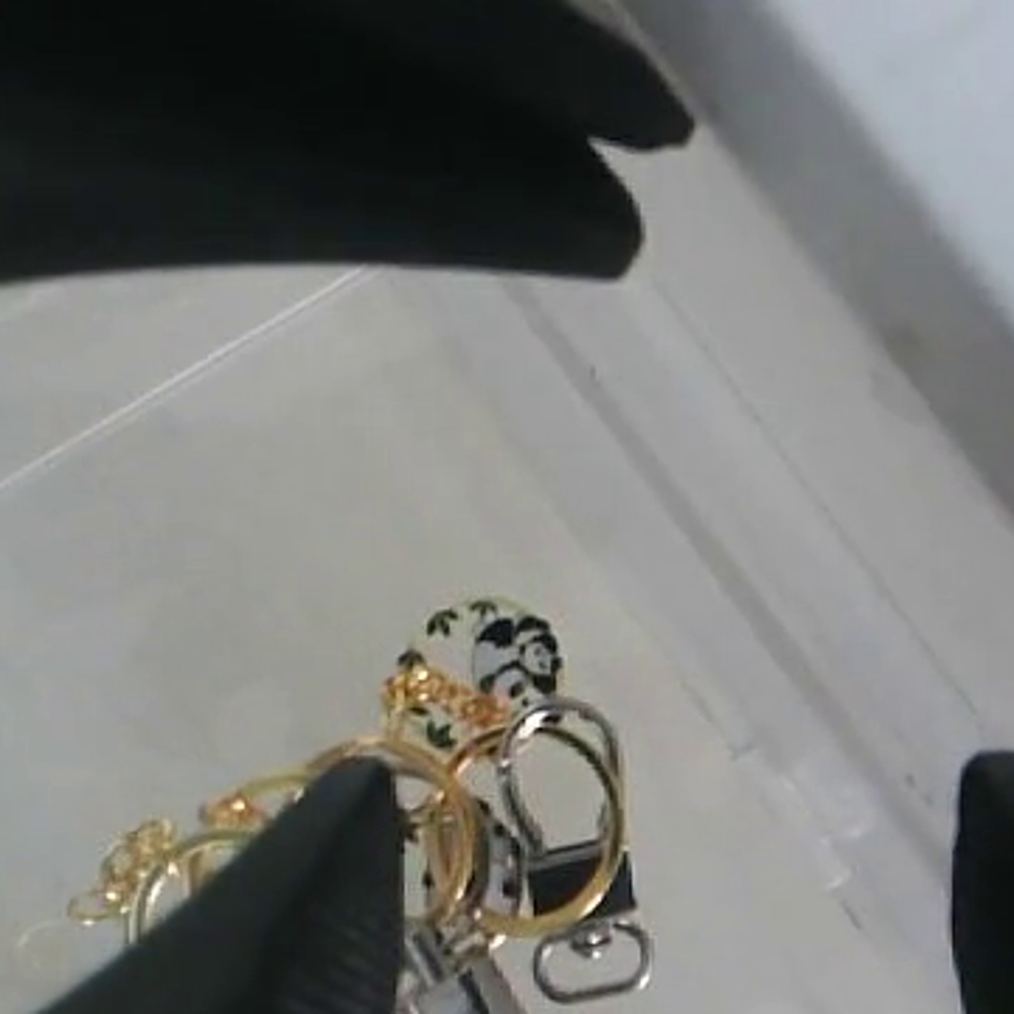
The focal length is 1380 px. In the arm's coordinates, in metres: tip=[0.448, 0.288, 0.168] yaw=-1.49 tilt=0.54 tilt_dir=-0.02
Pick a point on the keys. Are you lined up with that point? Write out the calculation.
Keys: pixel (464, 824)
Where the gripper would land: (644, 801)
Gap right in the picture ~ -0.025 m
Gap up in the picture ~ -0.004 m
Picture right, in the arm's axes = (cos(yaw), sin(yaw)) = (cos(-1.49), sin(-1.49)) = (0.081, -0.997)
Picture up, in the arm's axes = (-sin(yaw), cos(yaw)) = (0.997, 0.081)
Move = gap right * picture right + gap up * picture up = -0.025 * (0.081, -0.997) + (-0.004) * (0.997, 0.081) = (-0.006, 0.025) m
Target = tip + move = (0.448, 0.288) + (-0.006, 0.025) = (0.442, 0.313) m
Length of the move = sqrt((-0.006)**2 + 0.025**2) = 0.026 m
Lined up (within 0.02 m)? 0.026 >= 0.02, so no
